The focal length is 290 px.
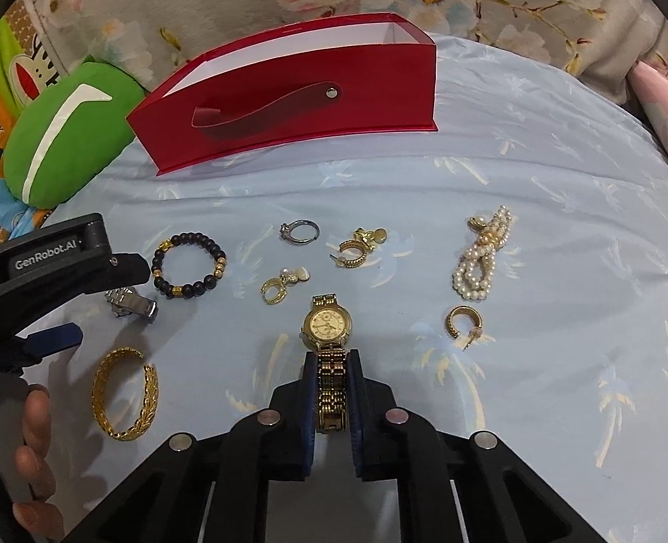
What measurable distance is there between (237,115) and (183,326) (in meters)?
0.206

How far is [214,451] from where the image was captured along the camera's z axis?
61 millimetres

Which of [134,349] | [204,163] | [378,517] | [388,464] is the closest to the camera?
[388,464]

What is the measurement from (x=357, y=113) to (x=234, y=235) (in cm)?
16.2

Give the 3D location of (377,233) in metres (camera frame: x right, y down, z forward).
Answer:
(0.026, -0.023, 0.170)

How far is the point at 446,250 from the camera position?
0.158 meters

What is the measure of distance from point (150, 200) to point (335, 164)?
0.193 metres

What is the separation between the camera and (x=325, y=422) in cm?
10.6

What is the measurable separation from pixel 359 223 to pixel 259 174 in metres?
0.111

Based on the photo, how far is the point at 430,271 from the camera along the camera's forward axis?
0.151 meters

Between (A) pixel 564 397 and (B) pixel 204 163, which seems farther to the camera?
(B) pixel 204 163

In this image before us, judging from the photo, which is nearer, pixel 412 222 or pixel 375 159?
pixel 412 222

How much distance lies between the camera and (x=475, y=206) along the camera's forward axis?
0.580 feet

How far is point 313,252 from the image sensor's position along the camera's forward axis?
171 mm

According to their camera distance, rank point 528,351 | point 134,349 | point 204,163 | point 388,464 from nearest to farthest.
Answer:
point 388,464 < point 528,351 < point 134,349 < point 204,163

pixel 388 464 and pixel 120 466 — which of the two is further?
pixel 120 466

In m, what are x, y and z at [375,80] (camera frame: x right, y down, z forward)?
(0.036, -0.169, 0.213)

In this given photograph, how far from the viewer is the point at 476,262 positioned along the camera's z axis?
14.9 cm

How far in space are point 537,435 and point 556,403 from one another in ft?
0.061

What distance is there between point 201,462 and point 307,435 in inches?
1.22

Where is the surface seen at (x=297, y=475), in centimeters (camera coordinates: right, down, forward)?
(-0.9, 5.2, 6.0)

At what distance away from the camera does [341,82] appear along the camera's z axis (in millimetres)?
216

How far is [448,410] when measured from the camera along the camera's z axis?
0.346ft
